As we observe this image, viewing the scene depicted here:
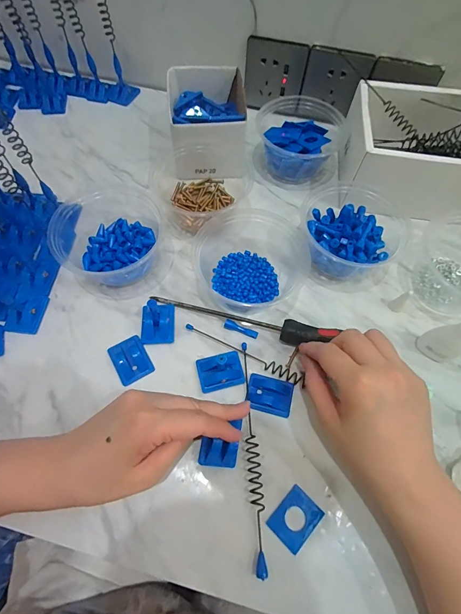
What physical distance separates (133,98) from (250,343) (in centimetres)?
44.6

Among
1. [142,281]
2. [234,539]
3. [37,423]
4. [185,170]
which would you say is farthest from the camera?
[185,170]

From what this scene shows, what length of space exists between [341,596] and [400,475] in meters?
0.117

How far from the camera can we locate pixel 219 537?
0.266 metres

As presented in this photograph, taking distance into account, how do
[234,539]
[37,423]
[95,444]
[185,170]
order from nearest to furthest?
[95,444] < [234,539] < [37,423] < [185,170]

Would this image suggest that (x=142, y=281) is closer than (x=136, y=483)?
No

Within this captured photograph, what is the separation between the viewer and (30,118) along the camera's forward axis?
48.1 cm

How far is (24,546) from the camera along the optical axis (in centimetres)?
47.3

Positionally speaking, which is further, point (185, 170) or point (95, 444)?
point (185, 170)

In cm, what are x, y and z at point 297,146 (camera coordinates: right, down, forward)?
(8.5, -20.4, 40.9)

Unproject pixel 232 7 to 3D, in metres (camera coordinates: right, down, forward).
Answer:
(0.002, -0.379, 0.406)

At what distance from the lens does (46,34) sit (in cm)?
45.2

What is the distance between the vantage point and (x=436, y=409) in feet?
1.017

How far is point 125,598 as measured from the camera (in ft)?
1.226

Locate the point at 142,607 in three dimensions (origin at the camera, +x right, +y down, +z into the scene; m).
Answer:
(-0.104, 0.355, 0.373)

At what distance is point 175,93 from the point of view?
0.430 metres

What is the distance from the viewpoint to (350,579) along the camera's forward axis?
0.838ft

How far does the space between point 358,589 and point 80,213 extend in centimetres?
47.4

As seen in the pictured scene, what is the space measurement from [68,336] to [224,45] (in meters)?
0.434

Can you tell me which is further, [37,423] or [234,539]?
[37,423]

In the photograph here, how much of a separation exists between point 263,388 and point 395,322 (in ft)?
0.547

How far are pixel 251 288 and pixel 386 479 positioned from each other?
212mm

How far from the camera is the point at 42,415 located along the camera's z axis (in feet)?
0.992
